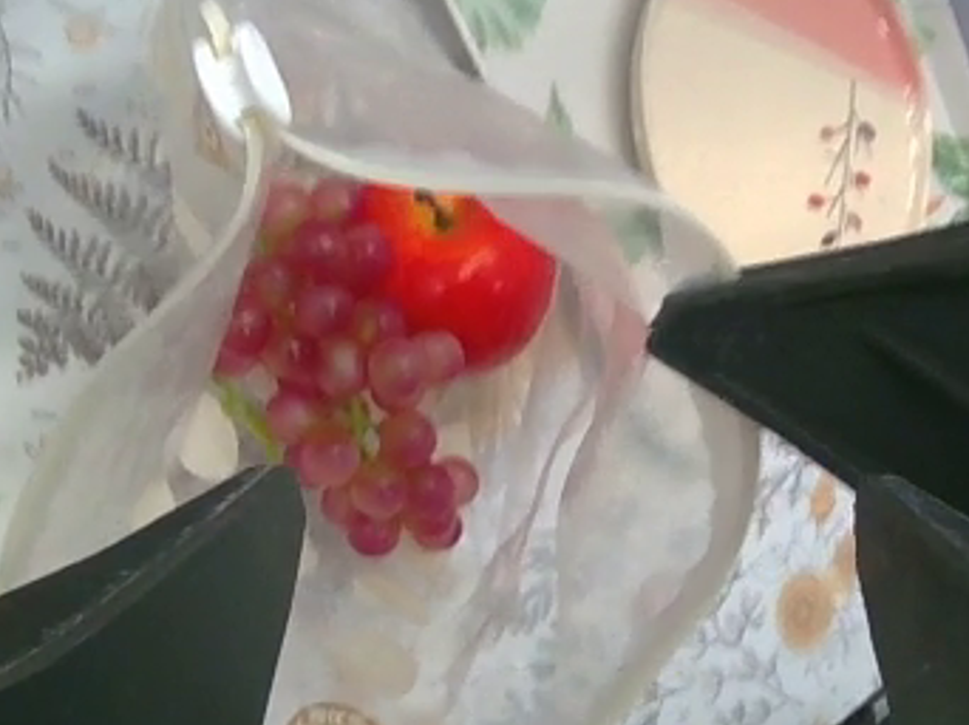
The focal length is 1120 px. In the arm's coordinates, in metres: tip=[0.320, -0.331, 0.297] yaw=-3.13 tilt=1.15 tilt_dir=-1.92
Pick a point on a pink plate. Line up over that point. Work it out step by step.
Pink plate: at (777, 72)
Spot straight below the gripper: (75, 514)
Gap right in the picture: about 0.297 m
Gap up in the picture: about 0.217 m
Picture right, in the arm's axes = (cos(yaw), sin(yaw)) = (cos(-3.13), sin(-3.13)) = (-1.000, -0.012)
Picture up, in the arm's axes = (-sin(yaw), cos(yaw)) = (0.012, -1.000)
Move = gap right * picture right + gap up * picture up = 0.297 * (-1.000, -0.012) + 0.217 * (0.012, -1.000) = (-0.294, -0.221) m
Target = tip + move = (0.320, -0.331) + (-0.294, -0.221) = (0.026, -0.552) m
Distance to move = sqrt((-0.294)^2 + (-0.221)^2) = 0.368 m
Lined up already (within 0.02 m)? 0.368 >= 0.02, so no
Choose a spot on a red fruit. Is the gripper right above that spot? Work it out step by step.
Red fruit: at (460, 278)
Spot straight below the gripper: (75, 514)
Gap right in the picture: about 0.085 m
Gap up in the picture: about 0.073 m
Picture right, in the arm's axes = (cos(yaw), sin(yaw)) = (cos(-3.13), sin(-3.13)) = (-1.000, -0.012)
Picture up, in the arm's axes = (-sin(yaw), cos(yaw)) = (0.012, -1.000)
Move = gap right * picture right + gap up * picture up = 0.085 * (-1.000, -0.012) + 0.073 * (0.012, -1.000) = (-0.084, -0.074) m
Target = tip + move = (0.320, -0.331) + (-0.084, -0.074) = (0.236, -0.405) m
Distance to move = sqrt((-0.084)^2 + (-0.074)^2) = 0.112 m
Lined up (within 0.02 m)? 0.112 >= 0.02, so no
